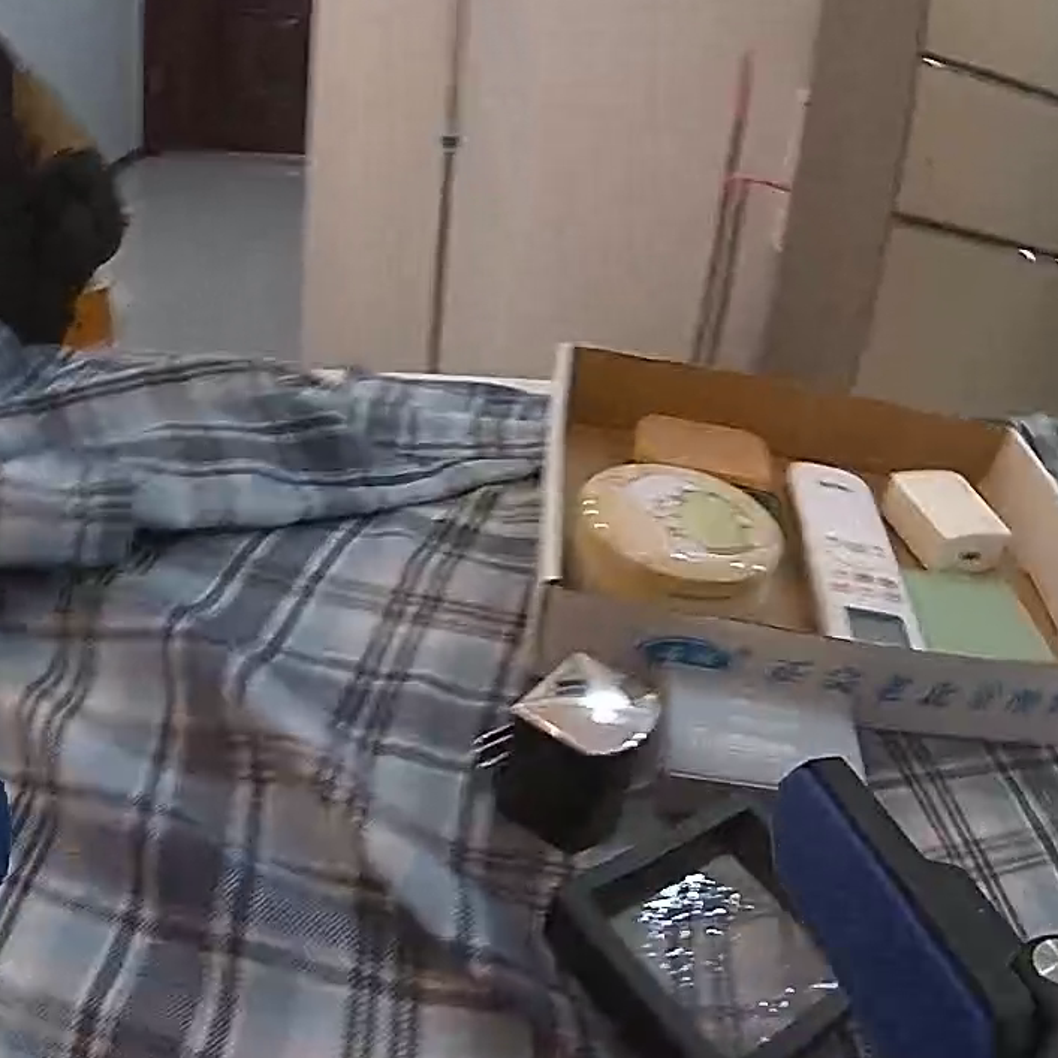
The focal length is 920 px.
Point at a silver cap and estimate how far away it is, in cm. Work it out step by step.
Location: (593, 702)
Opposite edges: (540, 682), (650, 737)
Span in pixels = √((650 − 540)² + (737 − 682)²) = 123 px
Physical span ≈ 3.2 cm
Distance from the camera = focal length × physical span ÷ span in pixels = 920 × 3.2 ÷ 123 = 23.9 cm
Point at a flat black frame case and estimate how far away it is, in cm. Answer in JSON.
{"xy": [704, 933], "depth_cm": 20.9}
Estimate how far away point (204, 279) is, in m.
2.719
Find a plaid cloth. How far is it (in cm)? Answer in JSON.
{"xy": [172, 686], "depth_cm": 26.6}
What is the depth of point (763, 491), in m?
0.370
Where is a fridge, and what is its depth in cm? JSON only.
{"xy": [1025, 27], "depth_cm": 97.3}
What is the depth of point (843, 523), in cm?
34.9
